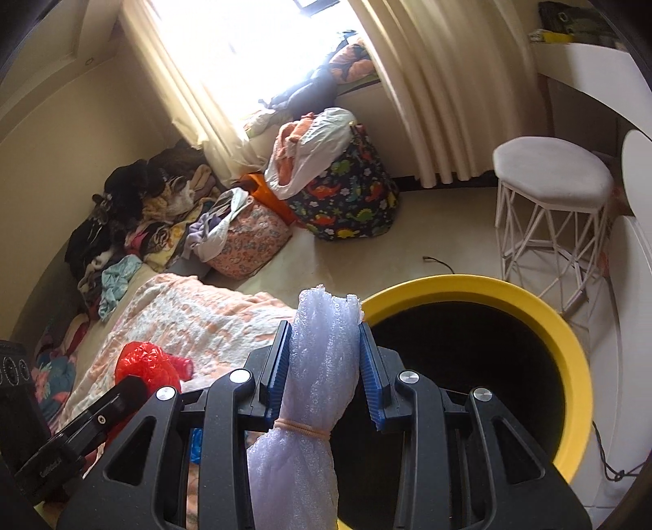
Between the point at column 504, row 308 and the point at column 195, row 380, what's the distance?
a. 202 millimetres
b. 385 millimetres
b.
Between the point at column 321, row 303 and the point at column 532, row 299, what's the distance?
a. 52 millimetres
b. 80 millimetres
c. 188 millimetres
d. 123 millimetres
c.
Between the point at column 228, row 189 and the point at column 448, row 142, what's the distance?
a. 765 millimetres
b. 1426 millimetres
b.
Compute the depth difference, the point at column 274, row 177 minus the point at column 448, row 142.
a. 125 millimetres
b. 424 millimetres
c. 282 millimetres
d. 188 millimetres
d.
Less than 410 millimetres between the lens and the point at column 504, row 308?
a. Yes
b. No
a.
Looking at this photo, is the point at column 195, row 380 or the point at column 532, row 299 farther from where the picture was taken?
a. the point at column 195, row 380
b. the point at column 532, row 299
a.
